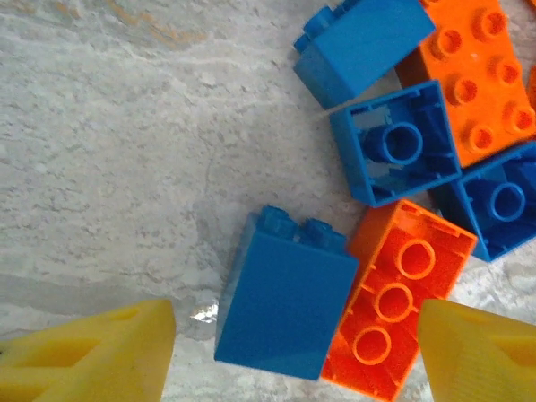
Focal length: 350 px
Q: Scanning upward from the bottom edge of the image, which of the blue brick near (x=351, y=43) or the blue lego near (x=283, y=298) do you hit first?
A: the blue lego
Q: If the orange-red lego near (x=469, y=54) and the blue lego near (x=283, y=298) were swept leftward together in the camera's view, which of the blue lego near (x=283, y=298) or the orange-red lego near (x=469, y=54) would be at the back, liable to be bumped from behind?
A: the orange-red lego
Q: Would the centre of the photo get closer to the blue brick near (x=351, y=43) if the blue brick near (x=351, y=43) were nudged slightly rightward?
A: no
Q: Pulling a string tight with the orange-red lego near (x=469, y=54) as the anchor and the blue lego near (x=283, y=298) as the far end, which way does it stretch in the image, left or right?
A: left
